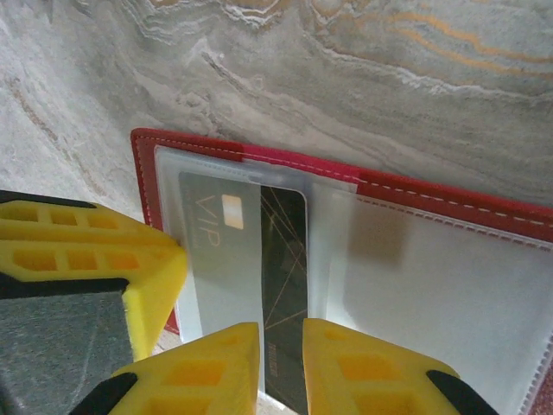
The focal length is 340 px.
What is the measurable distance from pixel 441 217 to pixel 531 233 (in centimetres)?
1.7

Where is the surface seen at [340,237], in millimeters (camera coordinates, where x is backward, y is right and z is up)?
(-94, 18, -8)

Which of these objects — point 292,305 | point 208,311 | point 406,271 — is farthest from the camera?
point 208,311

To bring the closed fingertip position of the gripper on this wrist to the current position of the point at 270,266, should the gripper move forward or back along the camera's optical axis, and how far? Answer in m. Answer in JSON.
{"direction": "forward", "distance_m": 0.018}

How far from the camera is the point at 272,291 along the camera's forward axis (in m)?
0.114

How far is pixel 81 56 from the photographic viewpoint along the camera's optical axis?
6.26 inches

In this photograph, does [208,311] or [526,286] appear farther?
[208,311]

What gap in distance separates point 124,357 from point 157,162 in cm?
7.2

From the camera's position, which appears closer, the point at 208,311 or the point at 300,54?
the point at 300,54

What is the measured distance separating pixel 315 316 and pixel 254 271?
26mm

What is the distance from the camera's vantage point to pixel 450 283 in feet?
0.261

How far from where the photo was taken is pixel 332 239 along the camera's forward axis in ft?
0.315

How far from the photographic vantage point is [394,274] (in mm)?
88

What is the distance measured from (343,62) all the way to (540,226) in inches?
2.25

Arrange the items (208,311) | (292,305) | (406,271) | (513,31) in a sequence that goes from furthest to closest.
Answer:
(208,311), (292,305), (406,271), (513,31)

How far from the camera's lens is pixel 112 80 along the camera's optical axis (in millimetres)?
150

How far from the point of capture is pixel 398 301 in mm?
89

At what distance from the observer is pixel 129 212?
0.178m

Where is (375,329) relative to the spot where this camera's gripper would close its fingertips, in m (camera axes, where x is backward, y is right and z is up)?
(-0.003, 0.027, 0.000)

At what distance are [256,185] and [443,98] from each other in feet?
0.187

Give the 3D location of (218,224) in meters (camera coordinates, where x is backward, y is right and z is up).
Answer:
(-0.122, -0.022, -0.006)

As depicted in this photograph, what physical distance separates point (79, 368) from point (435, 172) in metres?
0.110

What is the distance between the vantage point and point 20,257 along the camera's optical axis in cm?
9.3

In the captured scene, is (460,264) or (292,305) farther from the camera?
(292,305)

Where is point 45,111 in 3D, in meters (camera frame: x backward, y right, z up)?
(-0.204, -0.142, 0.059)

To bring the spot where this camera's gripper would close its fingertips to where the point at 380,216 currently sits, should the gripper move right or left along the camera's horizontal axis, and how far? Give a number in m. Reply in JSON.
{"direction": "right", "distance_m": 0.025}

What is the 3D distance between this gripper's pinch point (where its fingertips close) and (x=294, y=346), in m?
0.026
